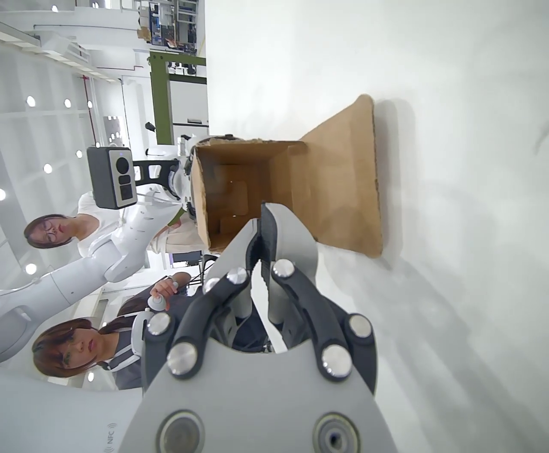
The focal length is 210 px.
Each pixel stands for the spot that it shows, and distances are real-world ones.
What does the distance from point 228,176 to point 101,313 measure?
610.1cm

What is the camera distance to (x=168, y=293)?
2.606 feet

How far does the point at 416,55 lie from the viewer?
0.241ft

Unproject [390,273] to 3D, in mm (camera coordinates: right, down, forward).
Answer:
(61, 27, 99)

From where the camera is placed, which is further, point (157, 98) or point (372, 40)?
point (157, 98)

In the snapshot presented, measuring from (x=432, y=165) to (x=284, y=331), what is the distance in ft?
0.302

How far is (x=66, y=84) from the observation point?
4.955 metres

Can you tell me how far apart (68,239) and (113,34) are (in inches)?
235.73

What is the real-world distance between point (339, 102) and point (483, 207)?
0.092 meters

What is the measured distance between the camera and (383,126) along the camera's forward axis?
93mm

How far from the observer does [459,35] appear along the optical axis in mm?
59

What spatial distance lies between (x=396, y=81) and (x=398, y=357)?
132mm

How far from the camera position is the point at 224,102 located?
39.8 cm

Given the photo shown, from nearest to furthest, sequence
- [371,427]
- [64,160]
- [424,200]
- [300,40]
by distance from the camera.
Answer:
[371,427], [424,200], [300,40], [64,160]

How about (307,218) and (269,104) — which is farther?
(269,104)

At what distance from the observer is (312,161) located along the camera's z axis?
0.464 feet

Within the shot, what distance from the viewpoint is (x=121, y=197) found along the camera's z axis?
0.727 feet

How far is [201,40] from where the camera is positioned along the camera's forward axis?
4088 millimetres

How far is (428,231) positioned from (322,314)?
0.182ft

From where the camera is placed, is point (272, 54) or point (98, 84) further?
point (98, 84)

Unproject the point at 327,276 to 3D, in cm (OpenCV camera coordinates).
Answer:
(4.4, 4.3, 15.1)

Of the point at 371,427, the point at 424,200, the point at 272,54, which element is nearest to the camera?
the point at 371,427

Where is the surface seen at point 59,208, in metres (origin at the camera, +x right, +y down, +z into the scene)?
(-5.381, -0.271, 4.930)
